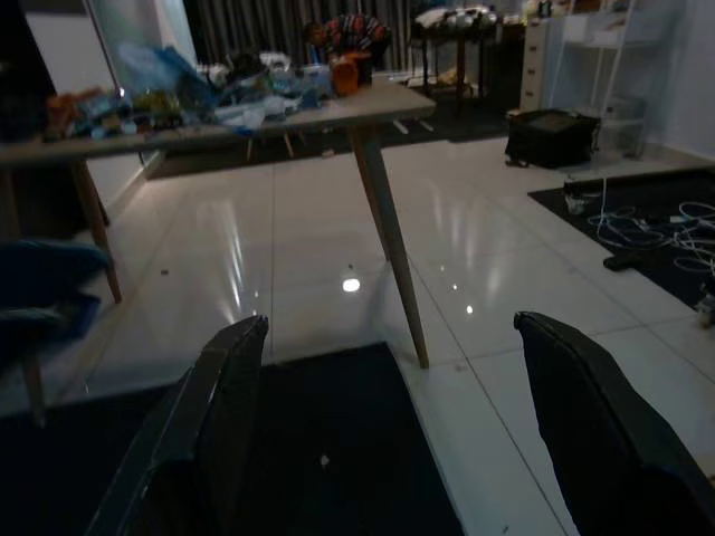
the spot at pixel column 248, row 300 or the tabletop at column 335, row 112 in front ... tabletop at column 335, row 112
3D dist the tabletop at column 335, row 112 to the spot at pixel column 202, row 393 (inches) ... 38.4
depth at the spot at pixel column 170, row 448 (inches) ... 2.6
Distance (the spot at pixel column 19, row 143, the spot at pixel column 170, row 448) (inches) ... 50.1
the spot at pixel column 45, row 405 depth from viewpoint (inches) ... 48.6
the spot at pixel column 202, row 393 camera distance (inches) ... 3.0
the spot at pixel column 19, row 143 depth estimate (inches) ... 41.4
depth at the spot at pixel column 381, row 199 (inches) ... 43.1
